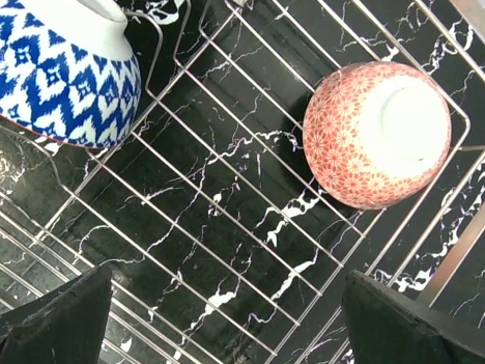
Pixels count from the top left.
How far forward, along the gripper's axis, is the blue-white bowl at pixel 33,44 from the tips of the jaws?
Answer:
The approach depth from the fingertips to the blue-white bowl at pixel 33,44 is about 10.4cm.
With respect to the gripper, is the pink bowl at pixel 376,132 located on the left or on the right?
Answer:
Relative to the gripper, the pink bowl at pixel 376,132 is on the right.
How far is the blue-white bowl at pixel 33,44 laterally from where the fingertips are?
Answer:
With respect to the gripper tips, the lateral displacement of the blue-white bowl at pixel 33,44 is 8.8cm to the left.
